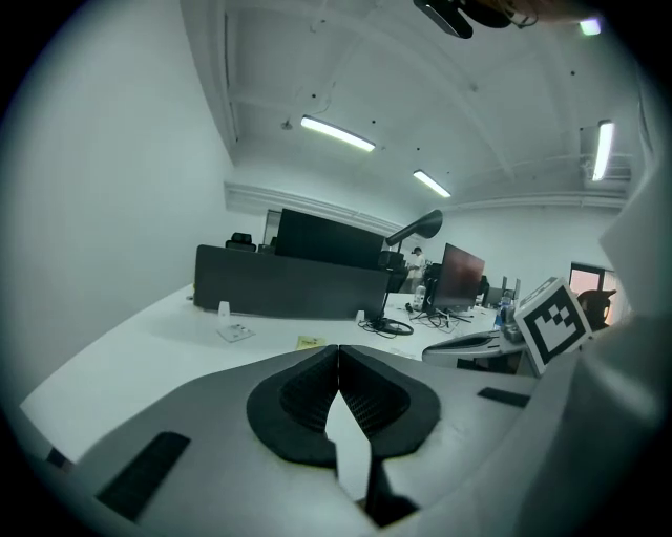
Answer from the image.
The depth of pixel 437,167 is 283.2 cm.
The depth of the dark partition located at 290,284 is 59.4 cm.
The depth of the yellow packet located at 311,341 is 48.2 cm.
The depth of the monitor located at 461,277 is 83.3 cm.
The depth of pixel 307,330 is 55.8 cm.
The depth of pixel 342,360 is 9.7 cm.
